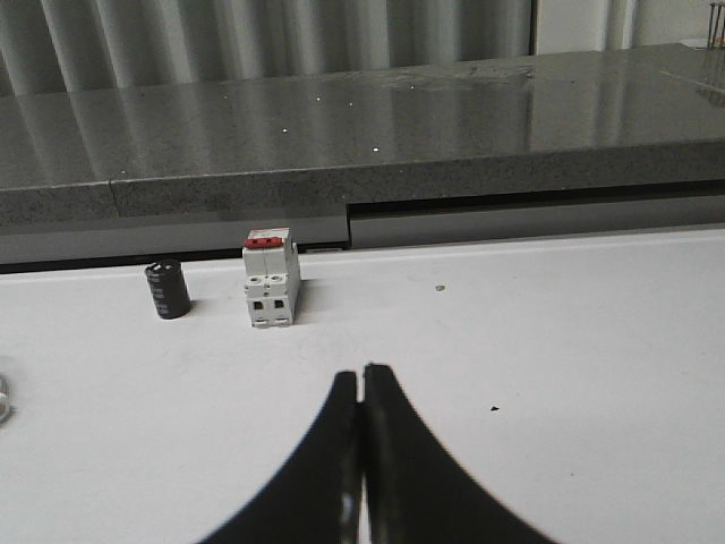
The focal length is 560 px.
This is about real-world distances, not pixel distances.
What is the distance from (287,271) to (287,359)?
76 millimetres

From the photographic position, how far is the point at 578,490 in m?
0.31

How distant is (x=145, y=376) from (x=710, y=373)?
0.41m

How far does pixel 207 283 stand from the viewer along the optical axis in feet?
1.84

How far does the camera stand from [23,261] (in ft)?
2.06

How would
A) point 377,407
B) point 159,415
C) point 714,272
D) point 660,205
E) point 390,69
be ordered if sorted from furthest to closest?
1. point 390,69
2. point 660,205
3. point 714,272
4. point 159,415
5. point 377,407

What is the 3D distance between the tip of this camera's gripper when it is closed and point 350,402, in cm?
2.2

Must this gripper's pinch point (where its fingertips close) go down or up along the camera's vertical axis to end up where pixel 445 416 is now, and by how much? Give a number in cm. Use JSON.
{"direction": "down", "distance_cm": 7.2}

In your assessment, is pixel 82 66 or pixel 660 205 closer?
pixel 660 205

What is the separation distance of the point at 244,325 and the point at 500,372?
220 mm

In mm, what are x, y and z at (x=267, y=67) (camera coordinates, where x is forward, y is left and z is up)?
(1062, 172, 363)

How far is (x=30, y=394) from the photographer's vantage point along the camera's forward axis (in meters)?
0.43

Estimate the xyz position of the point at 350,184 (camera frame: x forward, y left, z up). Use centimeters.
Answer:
(54.9, 0.8, 7.4)

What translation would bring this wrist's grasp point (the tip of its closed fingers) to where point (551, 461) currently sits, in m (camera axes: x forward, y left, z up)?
(0.213, -0.110, -0.087)

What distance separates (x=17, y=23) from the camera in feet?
3.40

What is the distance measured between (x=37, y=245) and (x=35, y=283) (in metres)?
0.05

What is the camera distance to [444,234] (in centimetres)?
59.3

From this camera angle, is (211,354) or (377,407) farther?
(211,354)

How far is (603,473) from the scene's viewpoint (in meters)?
0.32

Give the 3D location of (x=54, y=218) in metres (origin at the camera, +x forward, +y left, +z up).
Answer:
(0.566, 0.306, 0.041)

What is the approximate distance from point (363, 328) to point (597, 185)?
0.27m

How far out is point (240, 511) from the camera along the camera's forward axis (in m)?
0.07

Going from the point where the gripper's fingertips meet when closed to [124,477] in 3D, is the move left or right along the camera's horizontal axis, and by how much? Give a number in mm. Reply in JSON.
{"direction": "left", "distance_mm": 147}

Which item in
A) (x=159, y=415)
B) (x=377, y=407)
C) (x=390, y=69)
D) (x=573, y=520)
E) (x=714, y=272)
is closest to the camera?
(x=377, y=407)

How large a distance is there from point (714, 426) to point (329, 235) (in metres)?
0.38

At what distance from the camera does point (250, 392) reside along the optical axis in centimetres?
40.7

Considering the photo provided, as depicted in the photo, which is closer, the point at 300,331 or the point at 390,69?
the point at 300,331
